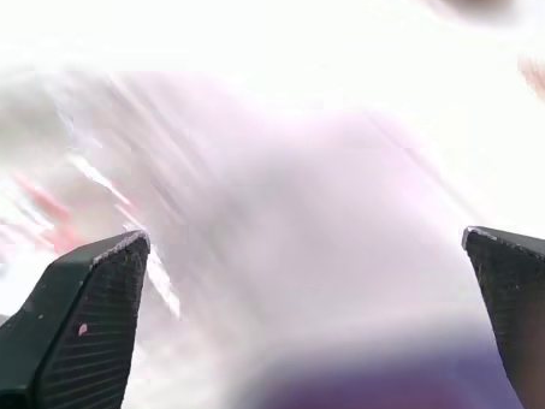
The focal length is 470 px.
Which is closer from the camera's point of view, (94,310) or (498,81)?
(94,310)

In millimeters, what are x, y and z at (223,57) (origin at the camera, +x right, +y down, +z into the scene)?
(-38, -114, 365)

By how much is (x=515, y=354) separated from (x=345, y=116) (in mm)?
280

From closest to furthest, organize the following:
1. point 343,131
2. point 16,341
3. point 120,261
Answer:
point 16,341
point 120,261
point 343,131

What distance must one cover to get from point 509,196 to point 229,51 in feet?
0.767

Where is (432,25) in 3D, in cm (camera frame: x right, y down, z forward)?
(14.2, -15.9, 41.9)

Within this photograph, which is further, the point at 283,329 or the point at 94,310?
the point at 283,329

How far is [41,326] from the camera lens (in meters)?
0.063

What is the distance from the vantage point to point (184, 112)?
0.328 metres

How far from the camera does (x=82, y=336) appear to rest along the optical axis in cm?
6.8

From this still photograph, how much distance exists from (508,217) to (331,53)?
0.184 m

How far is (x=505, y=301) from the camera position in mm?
88

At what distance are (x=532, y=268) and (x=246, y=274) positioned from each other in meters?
0.199

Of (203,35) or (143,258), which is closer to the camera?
(143,258)

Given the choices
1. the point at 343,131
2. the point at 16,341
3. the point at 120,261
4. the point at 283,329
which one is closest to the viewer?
the point at 16,341

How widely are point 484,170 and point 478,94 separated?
77 mm

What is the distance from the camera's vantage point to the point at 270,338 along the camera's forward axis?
24.9 centimetres

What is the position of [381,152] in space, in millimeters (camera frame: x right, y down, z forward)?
(77, -37, 335)

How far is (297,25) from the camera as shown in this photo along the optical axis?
397 mm

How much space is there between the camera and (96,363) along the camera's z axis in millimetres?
72

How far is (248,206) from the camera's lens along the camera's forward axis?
0.293 metres

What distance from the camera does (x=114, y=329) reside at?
0.266ft

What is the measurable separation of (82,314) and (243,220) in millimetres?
219
